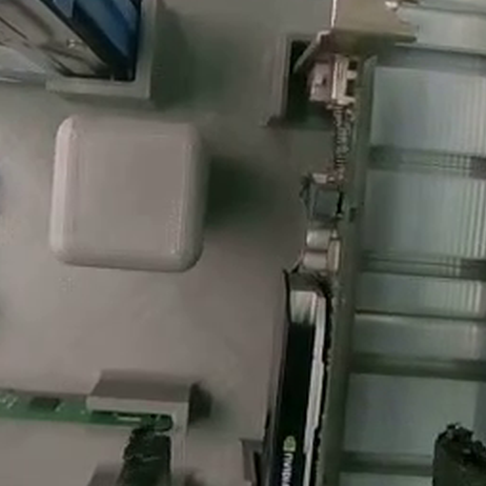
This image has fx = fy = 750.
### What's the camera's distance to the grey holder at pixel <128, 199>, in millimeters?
141 millimeters

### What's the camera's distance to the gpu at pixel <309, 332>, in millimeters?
209 millimeters

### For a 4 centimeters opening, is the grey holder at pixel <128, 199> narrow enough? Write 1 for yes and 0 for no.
1

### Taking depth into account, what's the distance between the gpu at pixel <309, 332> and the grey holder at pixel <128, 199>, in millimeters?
85 millimeters

